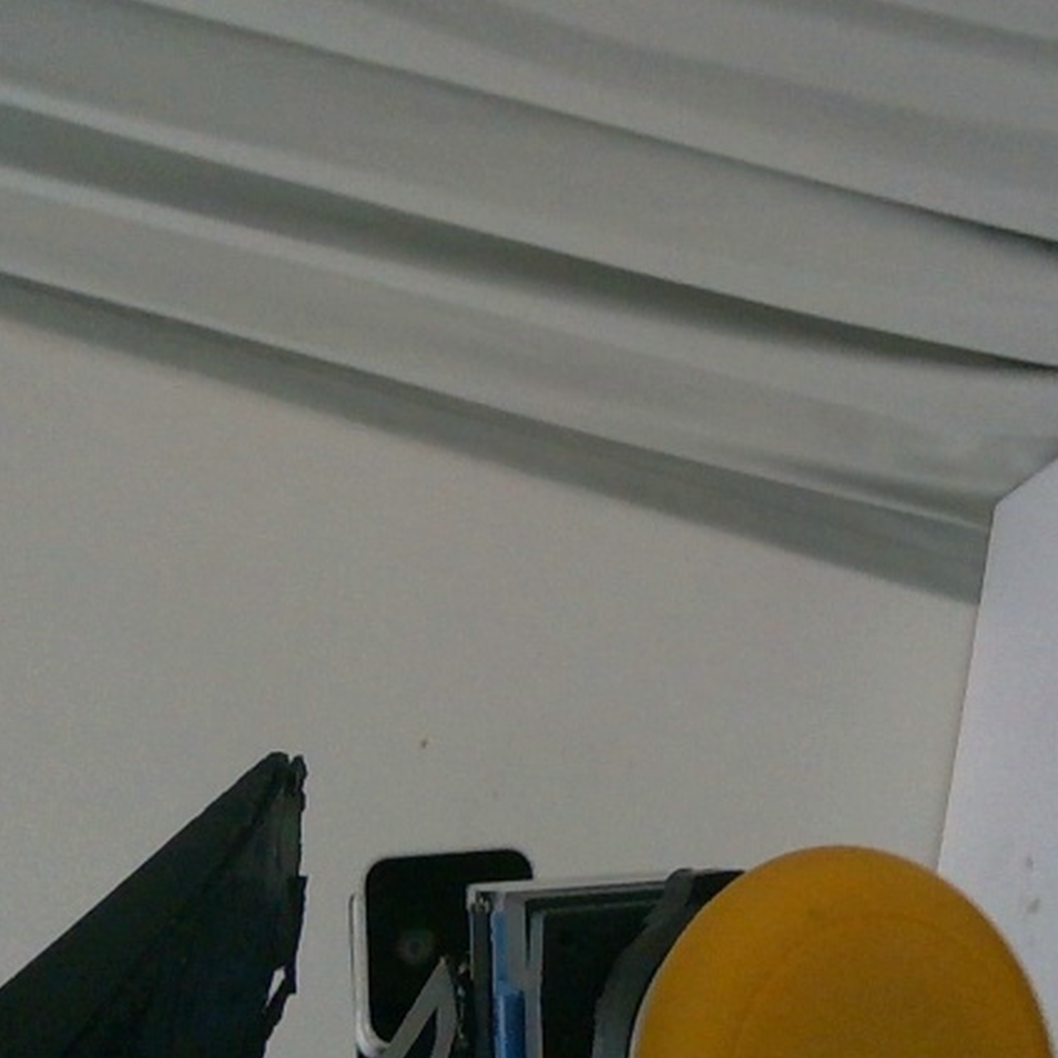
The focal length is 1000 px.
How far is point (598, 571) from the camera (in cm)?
83.7
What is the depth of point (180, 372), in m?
0.874
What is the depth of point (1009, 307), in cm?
56.2
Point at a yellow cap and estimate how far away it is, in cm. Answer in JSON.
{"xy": [845, 997], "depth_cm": 7.4}
